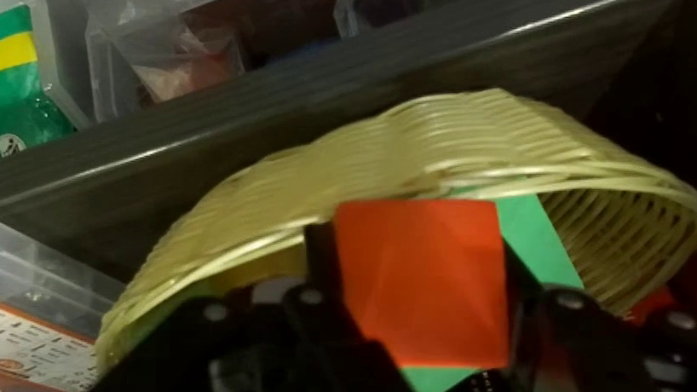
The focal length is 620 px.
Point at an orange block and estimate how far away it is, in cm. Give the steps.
Pixel: (418, 246)
Opposite edges: (416, 200), (427, 366)
Apparent span = sqrt((427 - 416)^2 + (366 - 200)^2) = 166 px
True span: about 3.9 cm
Depth = focal length * true span / apparent span = 620 * 3.9 / 166 = 14.6 cm
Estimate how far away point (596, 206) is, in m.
0.258
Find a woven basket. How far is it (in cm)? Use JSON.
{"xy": [486, 144], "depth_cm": 19.3}
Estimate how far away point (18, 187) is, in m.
0.254
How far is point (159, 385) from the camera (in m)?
0.097
